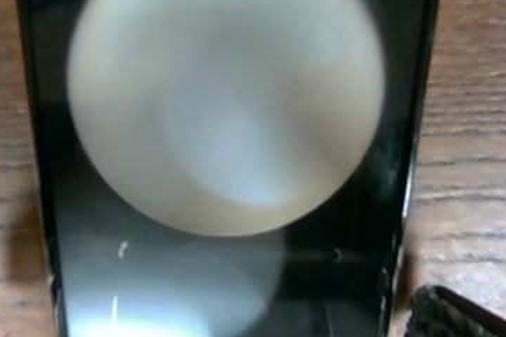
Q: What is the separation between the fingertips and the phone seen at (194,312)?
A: 7 mm
